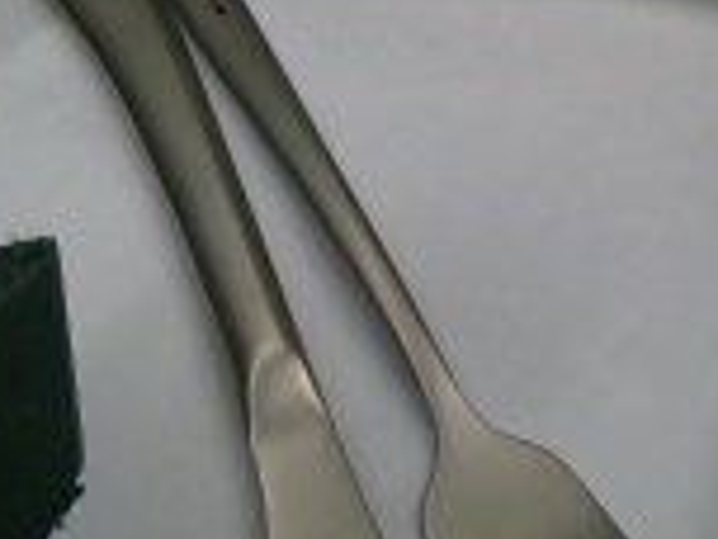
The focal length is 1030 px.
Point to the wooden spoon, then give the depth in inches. I can't answer that: there isn't a wooden spoon in the photo.
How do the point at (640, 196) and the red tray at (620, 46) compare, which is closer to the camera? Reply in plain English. I can't answer that: there isn't a red tray in the photo.
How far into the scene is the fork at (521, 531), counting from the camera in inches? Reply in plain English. It's 5.3 inches away.
